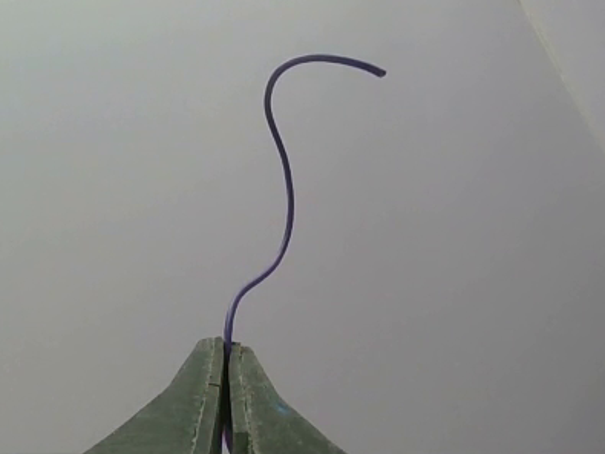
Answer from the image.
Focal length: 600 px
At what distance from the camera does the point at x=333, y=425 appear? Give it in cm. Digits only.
52.2

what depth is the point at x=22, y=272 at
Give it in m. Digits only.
0.463

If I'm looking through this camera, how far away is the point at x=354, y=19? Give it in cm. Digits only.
62.7

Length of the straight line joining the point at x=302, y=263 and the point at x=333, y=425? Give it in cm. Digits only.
14.6

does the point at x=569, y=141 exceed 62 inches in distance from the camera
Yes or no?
no

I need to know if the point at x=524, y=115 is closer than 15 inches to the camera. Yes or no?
no

